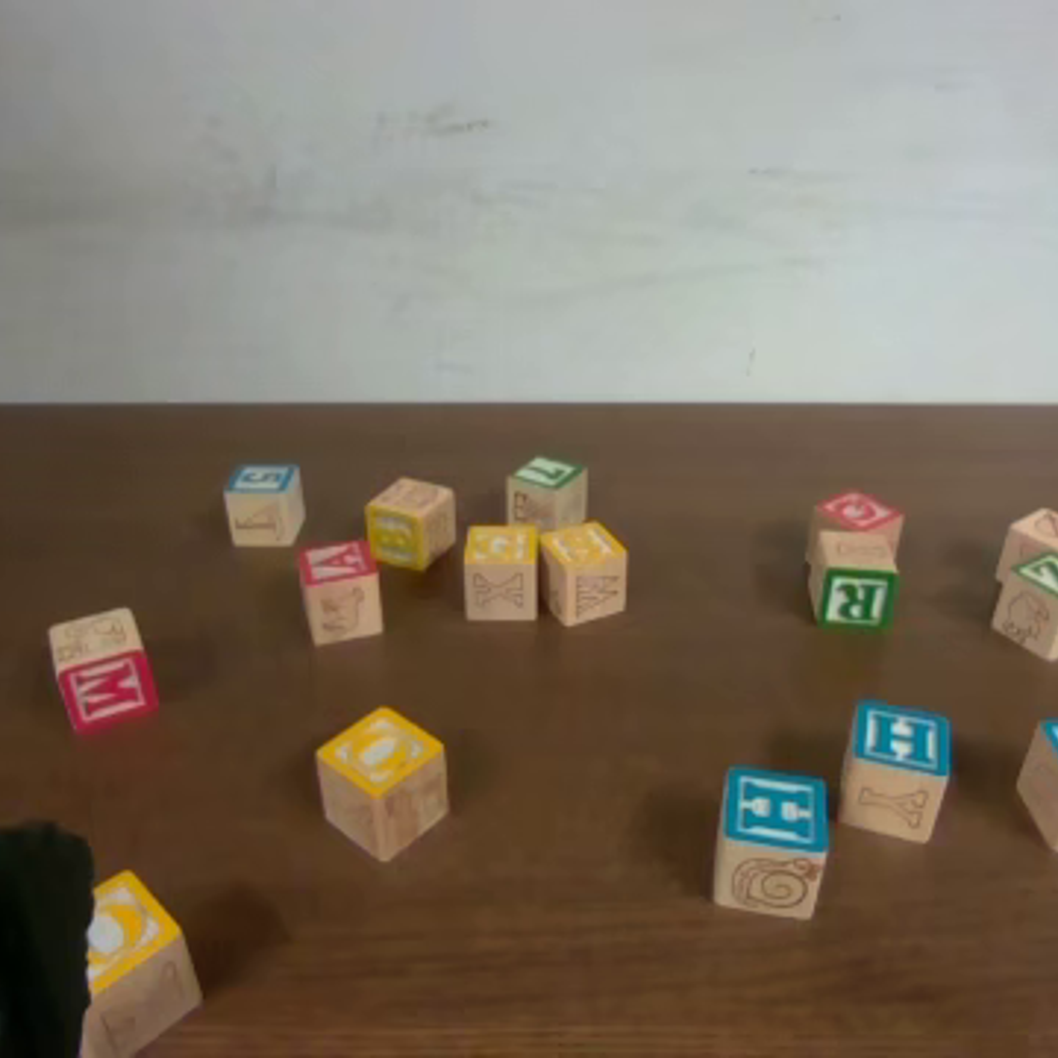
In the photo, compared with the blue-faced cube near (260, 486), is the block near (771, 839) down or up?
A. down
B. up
A
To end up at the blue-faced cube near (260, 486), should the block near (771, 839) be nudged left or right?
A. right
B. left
B
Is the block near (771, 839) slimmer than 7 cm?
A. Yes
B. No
A
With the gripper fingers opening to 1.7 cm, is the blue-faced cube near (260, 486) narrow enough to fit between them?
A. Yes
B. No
B
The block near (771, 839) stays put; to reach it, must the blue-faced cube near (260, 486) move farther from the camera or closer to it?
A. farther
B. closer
B
